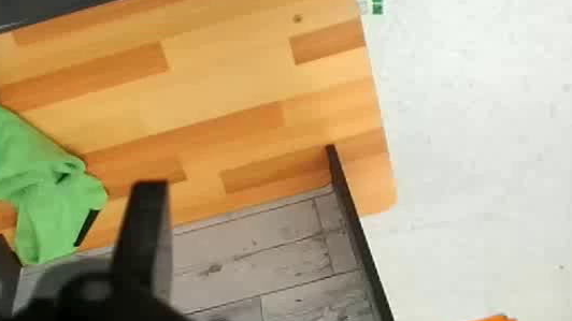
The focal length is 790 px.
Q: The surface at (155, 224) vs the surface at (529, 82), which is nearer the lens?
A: The surface at (155, 224).
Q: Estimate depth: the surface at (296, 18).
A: About 25.3 in.
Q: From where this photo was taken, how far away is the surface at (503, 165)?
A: About 54.5 in.
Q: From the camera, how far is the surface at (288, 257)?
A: About 26.3 in.
